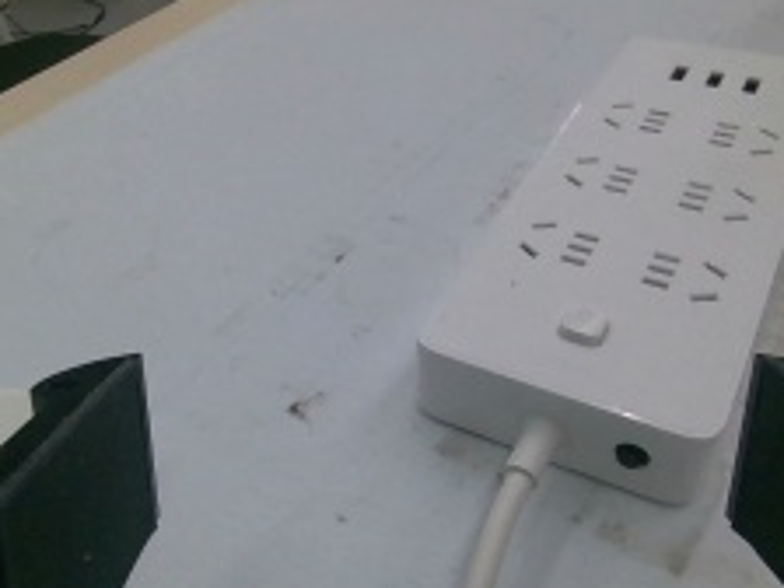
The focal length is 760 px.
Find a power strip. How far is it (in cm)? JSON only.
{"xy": [589, 334], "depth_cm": 21.0}
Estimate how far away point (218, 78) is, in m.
0.402
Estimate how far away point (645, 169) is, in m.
0.266
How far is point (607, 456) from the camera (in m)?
0.205
